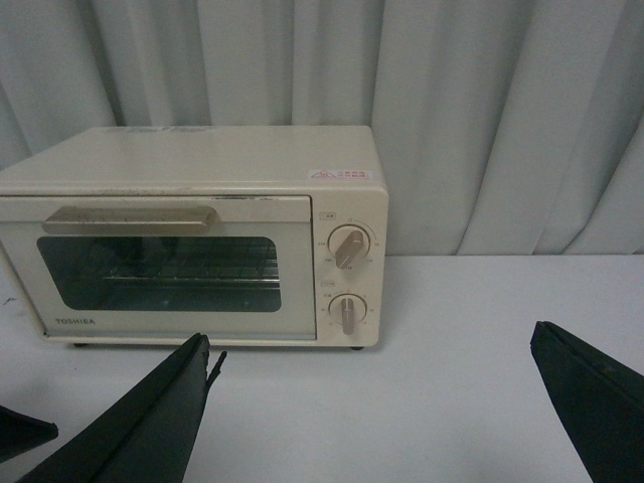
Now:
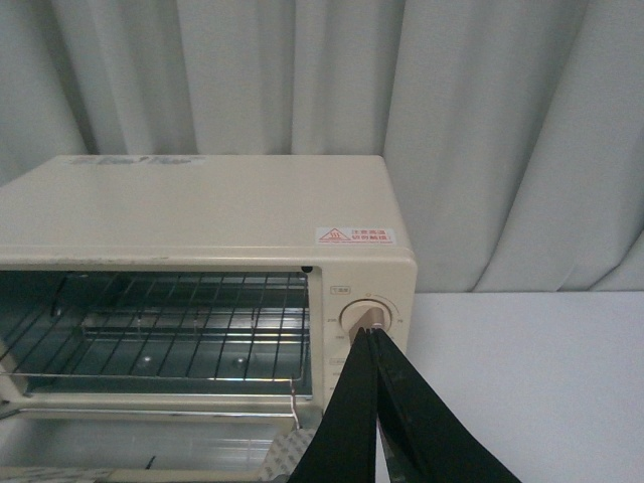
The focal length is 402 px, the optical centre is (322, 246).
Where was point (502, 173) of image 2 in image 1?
[475, 142]
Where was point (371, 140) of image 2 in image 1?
[360, 113]
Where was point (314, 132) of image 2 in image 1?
[311, 105]
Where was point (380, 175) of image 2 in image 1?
[366, 138]
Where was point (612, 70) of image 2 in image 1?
[560, 48]
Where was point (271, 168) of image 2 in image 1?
[274, 134]
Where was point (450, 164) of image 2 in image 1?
[429, 134]
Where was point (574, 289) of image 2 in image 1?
[547, 253]
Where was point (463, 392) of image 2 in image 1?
[440, 331]
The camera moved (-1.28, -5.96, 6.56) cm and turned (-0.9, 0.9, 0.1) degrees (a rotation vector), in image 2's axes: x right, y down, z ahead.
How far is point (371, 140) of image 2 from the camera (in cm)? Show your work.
In image 1: (360, 113)
Lens distortion: small
Corrected for the turn = (360, 113) rotated by (0.9, -0.9, -0.1) degrees = (354, 106)
Disparity in y = 106 - 140 = -34 px
Pixels from centre = 106 - 246 = -140 px
Depth = (focal length · move down - pixels from centre · move ahead) / disparity = (402 · (-5.96) - (-140) · 6.56) / (-34) = (-2395.92 - (-918.4)) / (-34) = -1477.52 / (-34) = 43.5 cm
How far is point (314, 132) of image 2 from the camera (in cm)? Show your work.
In image 1: (311, 105)
Lens distortion: small
Corrected for the turn = (311, 105) rotated by (0.9, -0.9, -0.1) degrees = (304, 98)
Disparity in y = 98 - 132 = -34 px
Pixels from centre = 98 - 246 = -148 px
Depth = (focal length · move down - pixels from centre · move ahead) / disparity = (402 · (-5.96) - (-148) · 6.56) / (-34) = (-2395.92 - (-970.88)) / (-34) = -1425.04 / (-34) = 41.9 cm
